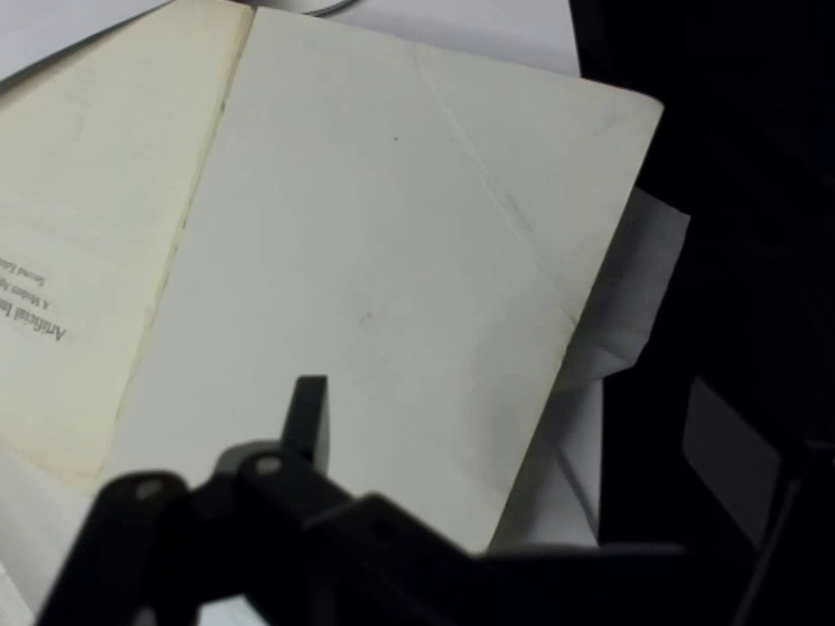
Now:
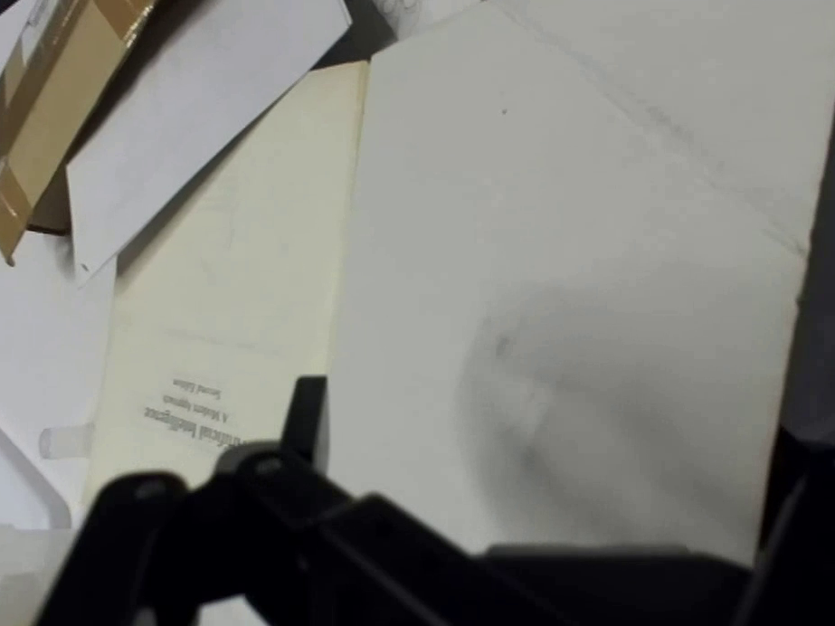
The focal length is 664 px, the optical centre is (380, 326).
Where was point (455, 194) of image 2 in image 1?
[307, 161]
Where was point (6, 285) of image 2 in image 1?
out of view
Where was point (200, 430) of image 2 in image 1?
[16, 311]
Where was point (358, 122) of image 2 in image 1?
[231, 62]
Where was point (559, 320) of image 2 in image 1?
[370, 292]
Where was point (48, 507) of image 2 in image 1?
out of view
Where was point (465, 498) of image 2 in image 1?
[267, 416]
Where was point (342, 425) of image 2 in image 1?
[168, 337]
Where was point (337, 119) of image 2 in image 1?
[211, 52]
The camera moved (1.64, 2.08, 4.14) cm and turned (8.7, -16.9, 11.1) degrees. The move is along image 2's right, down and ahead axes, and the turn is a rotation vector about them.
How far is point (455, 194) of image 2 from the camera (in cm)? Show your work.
Match in image 1: (307, 161)
Lens distortion: small
Corrected for the turn = (307, 161) rotated by (-8.7, 16.9, -11.1) degrees = (483, 262)
Disparity in y = 262 − 194 = 68 px
Pixels from centre = 262 − 326 = -64 px
Depth = (focal length × move down − pixels from centre × move ahead) / disparity = (664 × 2.08 − (-64) × 4.14) / 68 = (1381.12 − (-264.96)) / 68 = 1646.08 / 68 = 24.2 cm
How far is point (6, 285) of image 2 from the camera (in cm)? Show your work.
Match in image 1: out of view, so can't triangulate
Depth by eye ≈ 58.7 cm
